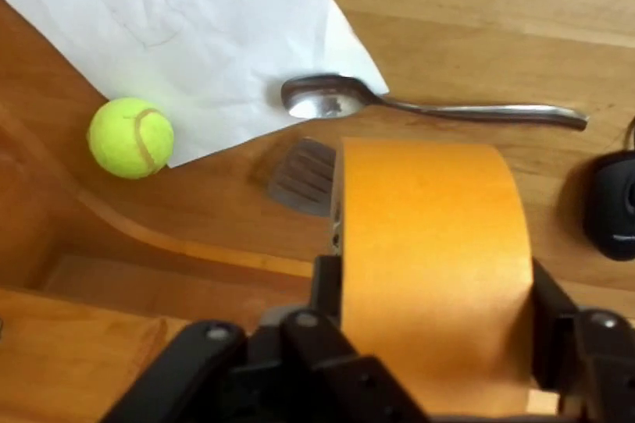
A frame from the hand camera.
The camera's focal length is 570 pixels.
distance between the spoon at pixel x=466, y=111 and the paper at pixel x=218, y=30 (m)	0.176
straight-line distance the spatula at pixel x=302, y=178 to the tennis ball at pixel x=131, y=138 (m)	0.131
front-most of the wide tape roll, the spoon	wide tape roll
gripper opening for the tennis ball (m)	0.062
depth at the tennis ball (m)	0.417
